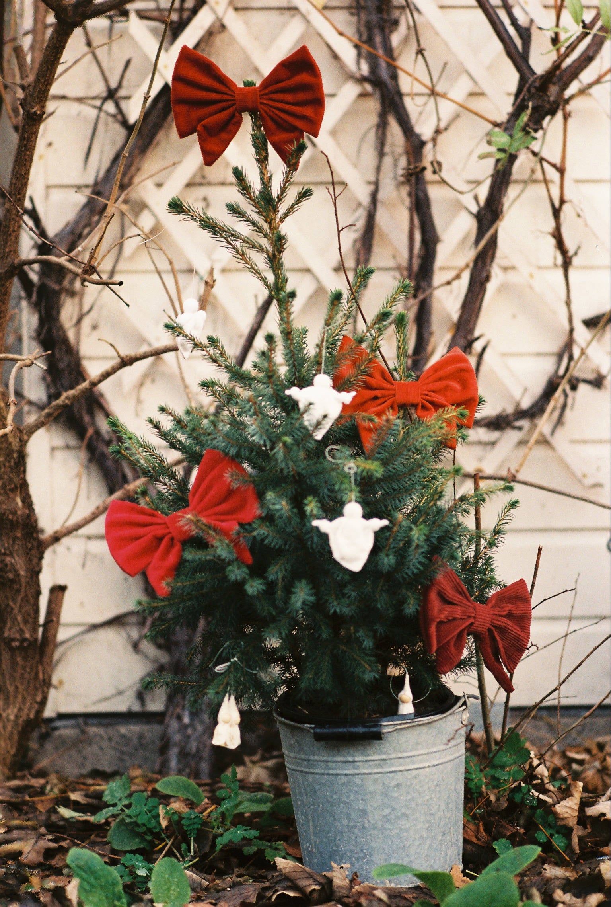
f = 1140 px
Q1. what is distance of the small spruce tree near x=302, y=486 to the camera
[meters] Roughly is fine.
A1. 1.61 m

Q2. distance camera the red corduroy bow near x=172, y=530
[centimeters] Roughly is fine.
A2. 163 cm

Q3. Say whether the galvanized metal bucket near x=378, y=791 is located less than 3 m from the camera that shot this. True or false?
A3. True

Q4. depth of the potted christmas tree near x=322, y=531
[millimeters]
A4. 1526 mm

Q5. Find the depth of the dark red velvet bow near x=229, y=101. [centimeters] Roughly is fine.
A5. 174 cm

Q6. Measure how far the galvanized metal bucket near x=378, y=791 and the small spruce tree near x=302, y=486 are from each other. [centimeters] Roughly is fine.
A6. 45 cm

